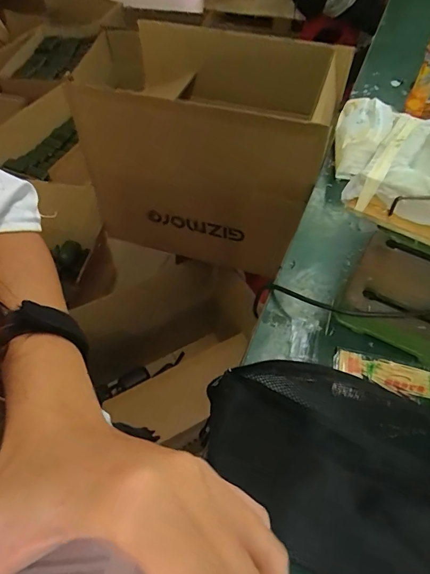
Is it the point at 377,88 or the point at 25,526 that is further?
the point at 377,88

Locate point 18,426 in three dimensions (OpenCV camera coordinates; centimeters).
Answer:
(-8.6, 6.1, 17.4)

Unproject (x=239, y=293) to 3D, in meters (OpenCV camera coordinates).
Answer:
(0.070, 0.018, 1.149)

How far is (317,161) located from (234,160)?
15.5 centimetres

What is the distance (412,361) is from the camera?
0.53 meters

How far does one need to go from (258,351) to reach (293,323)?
66 millimetres

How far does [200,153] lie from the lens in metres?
0.78

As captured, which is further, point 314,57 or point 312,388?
point 314,57

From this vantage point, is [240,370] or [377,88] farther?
[377,88]

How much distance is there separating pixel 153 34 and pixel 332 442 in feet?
3.05

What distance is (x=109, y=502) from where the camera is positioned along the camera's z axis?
4.98 inches

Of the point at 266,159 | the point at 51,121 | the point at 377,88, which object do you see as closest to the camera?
the point at 266,159

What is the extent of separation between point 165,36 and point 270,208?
46.2 cm

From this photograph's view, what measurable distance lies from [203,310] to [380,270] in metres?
0.71

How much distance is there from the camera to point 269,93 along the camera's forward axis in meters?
0.88

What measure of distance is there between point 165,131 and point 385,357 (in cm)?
56.2

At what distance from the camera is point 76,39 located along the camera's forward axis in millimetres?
1803

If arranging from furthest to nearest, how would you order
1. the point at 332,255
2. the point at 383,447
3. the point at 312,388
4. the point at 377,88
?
the point at 377,88 → the point at 332,255 → the point at 312,388 → the point at 383,447

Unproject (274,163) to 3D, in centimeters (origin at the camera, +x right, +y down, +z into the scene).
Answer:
(10.9, -22.6, 73.2)

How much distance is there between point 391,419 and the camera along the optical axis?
18.79 inches

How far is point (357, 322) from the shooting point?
0.55m

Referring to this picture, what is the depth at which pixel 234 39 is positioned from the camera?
0.85 metres

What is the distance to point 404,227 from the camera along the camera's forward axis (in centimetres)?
42.1
